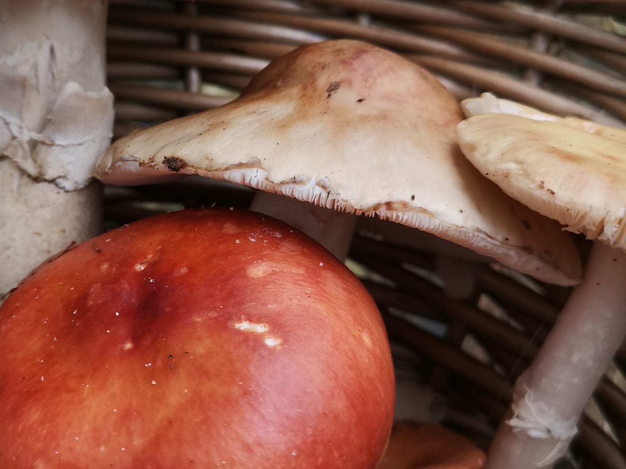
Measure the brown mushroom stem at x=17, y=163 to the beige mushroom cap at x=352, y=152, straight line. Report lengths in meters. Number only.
0.078
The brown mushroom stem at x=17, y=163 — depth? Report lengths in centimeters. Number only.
23.0
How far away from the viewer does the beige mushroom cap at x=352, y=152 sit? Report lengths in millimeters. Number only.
192
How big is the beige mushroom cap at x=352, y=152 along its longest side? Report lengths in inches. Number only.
3.4
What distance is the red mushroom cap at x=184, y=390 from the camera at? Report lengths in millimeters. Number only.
173
